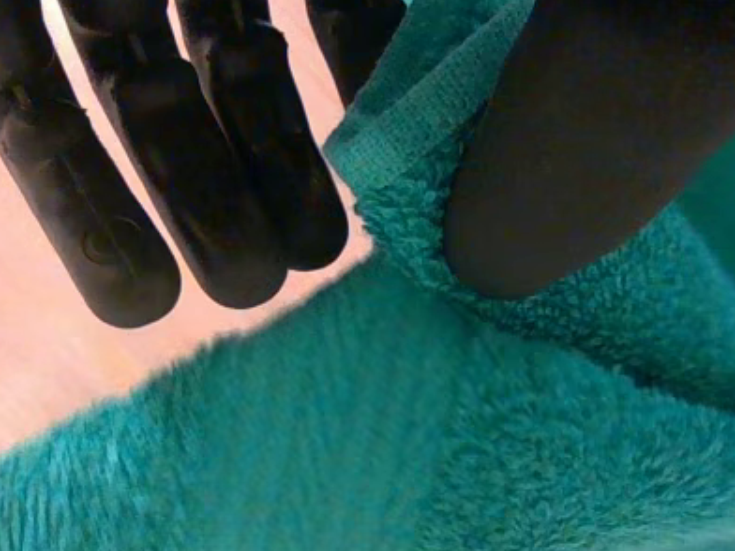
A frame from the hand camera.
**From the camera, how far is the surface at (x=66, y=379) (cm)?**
~54.4 cm

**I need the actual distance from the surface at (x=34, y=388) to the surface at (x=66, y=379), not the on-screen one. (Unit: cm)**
~2.4 cm

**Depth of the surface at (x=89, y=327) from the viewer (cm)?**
~54.7 cm

